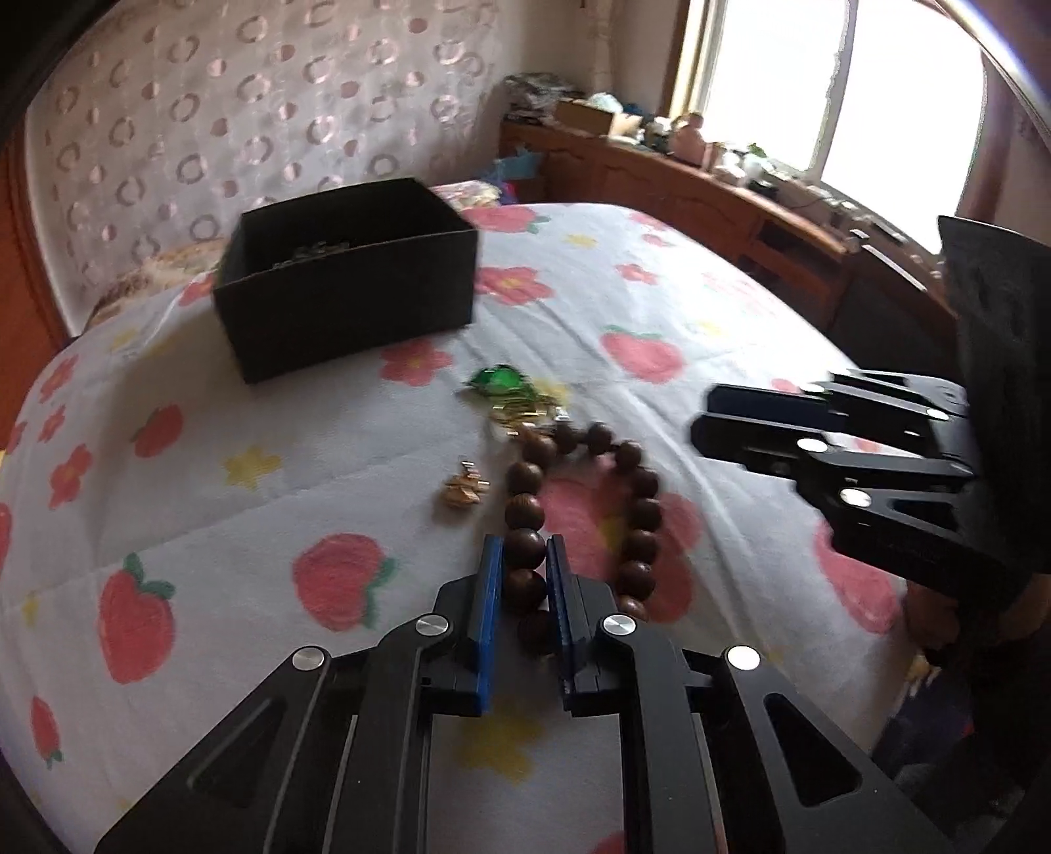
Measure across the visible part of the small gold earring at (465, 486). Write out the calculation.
Real size ~ 1.6 cm
Endpoints: (450, 506), (478, 472)
Apparent size = sqrt((478 - 450)**2 + (506 - 472)**2) = 44 px
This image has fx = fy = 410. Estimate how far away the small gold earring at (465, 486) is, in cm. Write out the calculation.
Distance from the camera = focal length * real size / apparent size = 410 * 1.6 / 44 = 14.9 cm
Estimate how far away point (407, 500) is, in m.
0.14
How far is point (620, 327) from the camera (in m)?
0.23
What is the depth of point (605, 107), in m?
1.23
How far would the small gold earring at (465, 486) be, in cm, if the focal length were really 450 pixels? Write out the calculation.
Distance from the camera = focal length * real size / apparent size = 450 * 1.6 / 44 = 16.4 cm
